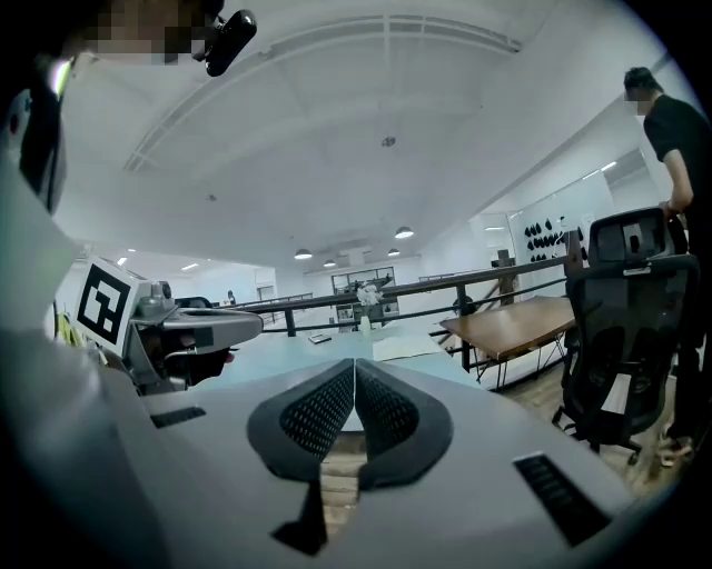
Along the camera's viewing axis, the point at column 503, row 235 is 3430 mm out.
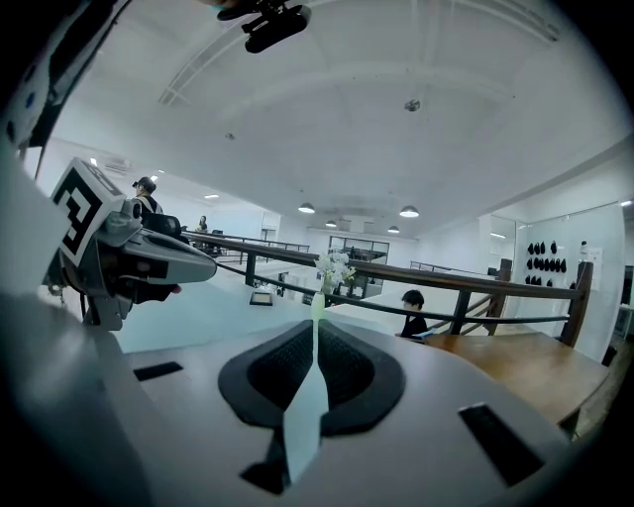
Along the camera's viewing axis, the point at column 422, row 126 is 1850 mm out.
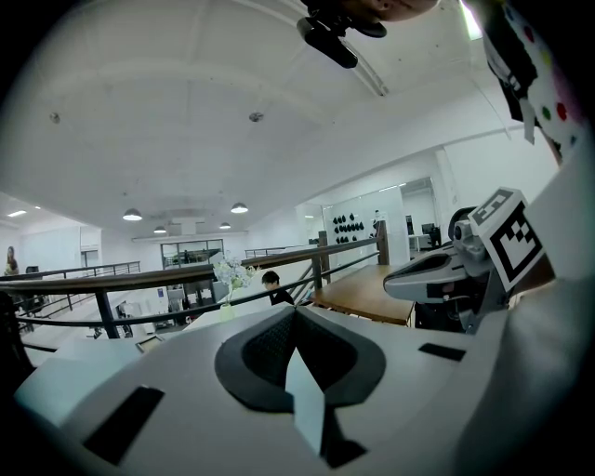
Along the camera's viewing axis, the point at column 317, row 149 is 2750 mm out.
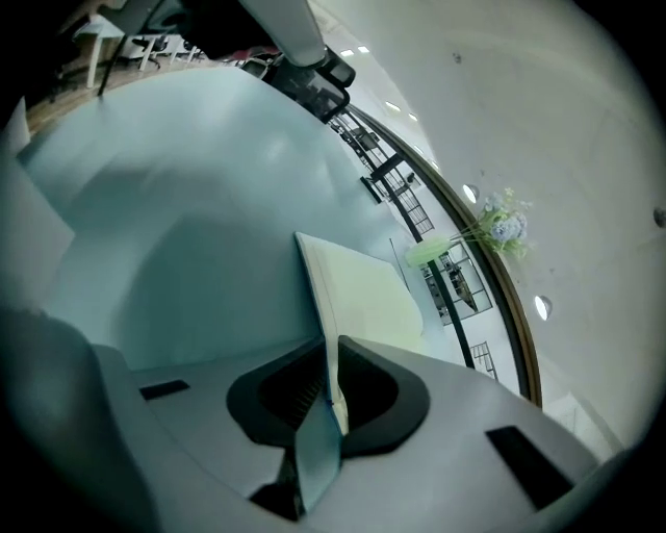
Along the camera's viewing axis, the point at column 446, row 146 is 2778 mm out.
